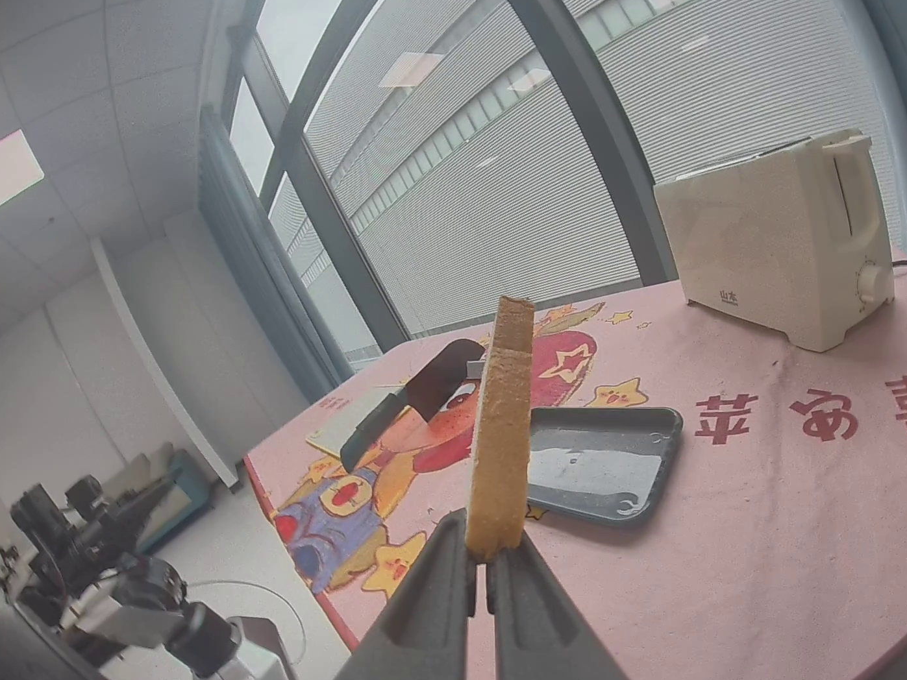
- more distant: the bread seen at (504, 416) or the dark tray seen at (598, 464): The dark tray
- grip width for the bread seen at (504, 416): 1.3 centimetres
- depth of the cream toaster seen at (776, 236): 20.9 centimetres
